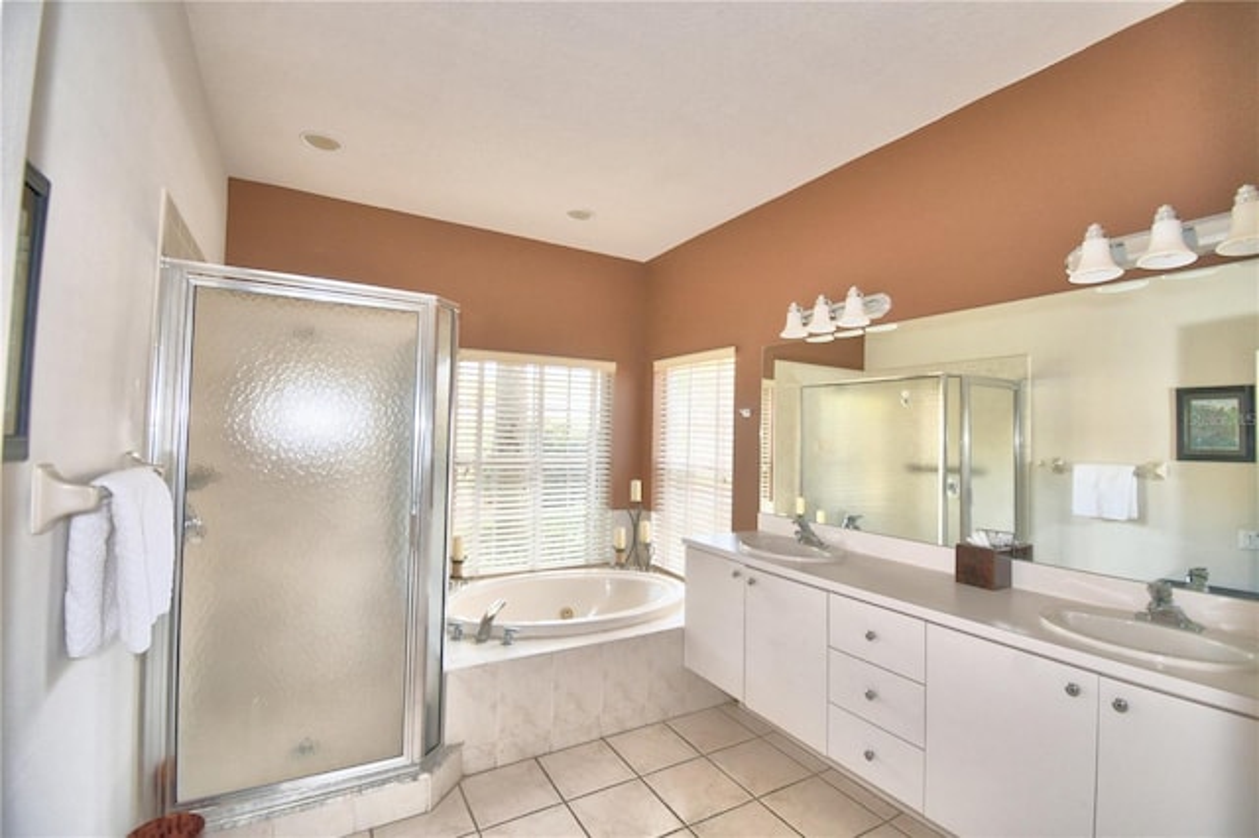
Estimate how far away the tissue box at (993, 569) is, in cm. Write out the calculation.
Edge pixels: (954, 558), (1030, 561)
Physical size ≈ 26.1 cm
Apparent size = √((1030 − 954)² + (561 − 558)²) = 76 px
Focal length ≈ 560 px
Distance from the camera = focal length × physical size / apparent size = 560 × 26.1 / 76 = 192.3 cm
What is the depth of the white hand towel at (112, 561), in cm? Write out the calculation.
Edge pixels: (140, 465), (133, 654)
Physical size ≈ 37.0 cm
Apparent size = √((140 − 133)² + (654 − 465)²) = 189 px
Distance from the camera = focal length × physical size / apparent size = 560 × 37.0 / 189 = 109.6 cm
